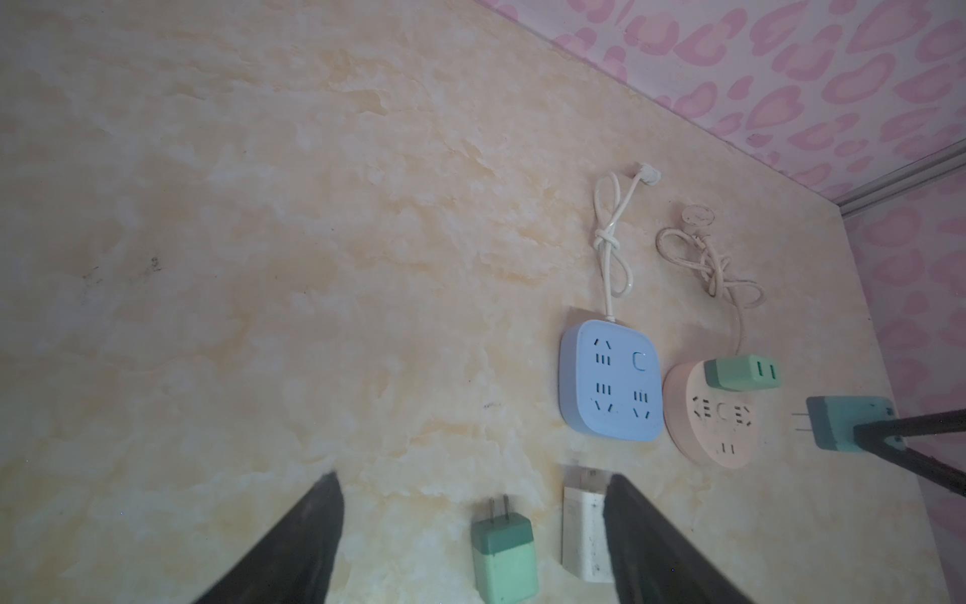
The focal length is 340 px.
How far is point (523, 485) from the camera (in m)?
0.28
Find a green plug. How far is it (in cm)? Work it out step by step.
Position in the image: (504, 552)
Opposite edges: (473, 553), (534, 547)
Size in the image = √((534 − 473)² + (553 − 547)²) = 61 px
True size ≈ 4.5 cm
Distance from the camera = focal length × true size ÷ size in the image = 340 × 4.5 ÷ 61 = 25.1 cm
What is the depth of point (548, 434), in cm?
30.4
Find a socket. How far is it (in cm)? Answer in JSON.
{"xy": [709, 416], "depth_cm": 33.9}
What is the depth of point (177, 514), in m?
0.20
